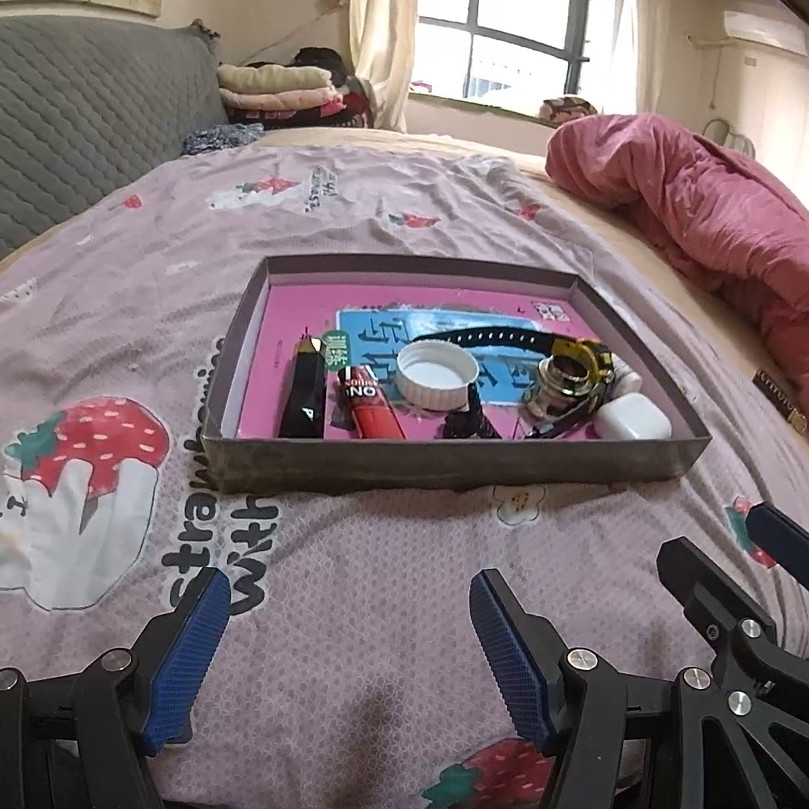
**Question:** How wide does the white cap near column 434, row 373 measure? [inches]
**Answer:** Roughly 1.9 inches.

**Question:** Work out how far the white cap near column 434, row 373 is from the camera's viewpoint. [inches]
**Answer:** The camera is 10.0 inches from the white cap near column 434, row 373.

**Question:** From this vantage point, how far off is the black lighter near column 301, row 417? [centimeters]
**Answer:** It's 21.5 centimeters away.

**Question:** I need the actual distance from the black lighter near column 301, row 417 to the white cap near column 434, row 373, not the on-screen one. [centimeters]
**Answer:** Around 9.2 centimeters.

